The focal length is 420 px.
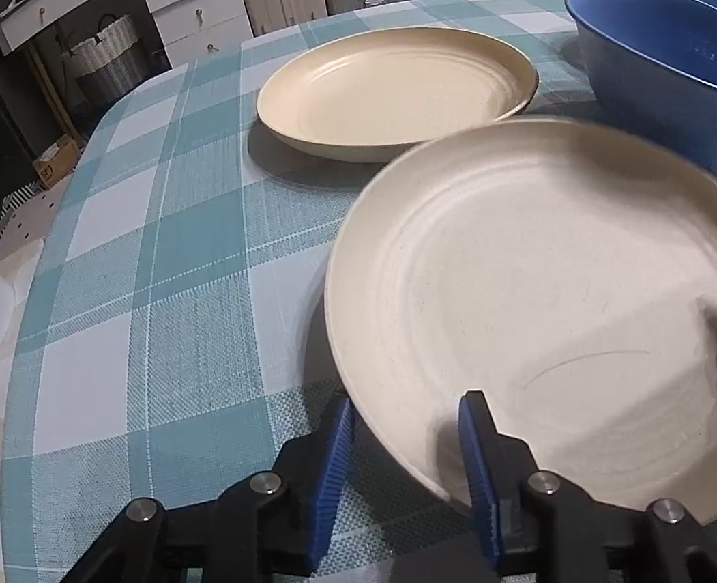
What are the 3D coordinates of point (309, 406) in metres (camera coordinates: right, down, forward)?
(-0.024, 0.054, 0.192)

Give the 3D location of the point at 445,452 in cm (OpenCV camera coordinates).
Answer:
(3.2, 6.1, 14.7)

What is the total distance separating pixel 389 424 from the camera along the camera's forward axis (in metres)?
0.149

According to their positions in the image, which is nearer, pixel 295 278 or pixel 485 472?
pixel 485 472

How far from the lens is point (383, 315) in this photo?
19.1cm

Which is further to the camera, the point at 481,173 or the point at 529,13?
the point at 529,13

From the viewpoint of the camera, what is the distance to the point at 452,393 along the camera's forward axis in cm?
17.2

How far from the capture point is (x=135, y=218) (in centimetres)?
31.4

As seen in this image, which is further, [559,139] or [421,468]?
[559,139]

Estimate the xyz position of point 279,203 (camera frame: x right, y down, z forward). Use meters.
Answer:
(-0.056, -0.061, 0.284)

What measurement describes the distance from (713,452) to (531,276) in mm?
125

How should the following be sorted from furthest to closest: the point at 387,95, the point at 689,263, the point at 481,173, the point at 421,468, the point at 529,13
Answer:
1. the point at 529,13
2. the point at 387,95
3. the point at 481,173
4. the point at 689,263
5. the point at 421,468

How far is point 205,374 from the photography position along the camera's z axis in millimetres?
212

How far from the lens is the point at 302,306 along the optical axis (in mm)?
228

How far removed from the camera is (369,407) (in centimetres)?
14.9

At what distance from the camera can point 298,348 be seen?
21.2 centimetres

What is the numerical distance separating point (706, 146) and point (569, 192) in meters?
0.109

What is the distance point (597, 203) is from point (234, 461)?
241 mm

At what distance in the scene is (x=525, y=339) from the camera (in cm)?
18.1

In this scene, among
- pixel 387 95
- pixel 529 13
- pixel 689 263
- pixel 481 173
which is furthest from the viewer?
pixel 529 13

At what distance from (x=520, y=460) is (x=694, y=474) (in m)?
0.105

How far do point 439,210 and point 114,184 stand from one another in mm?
326

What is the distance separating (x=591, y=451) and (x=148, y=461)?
0.690ft
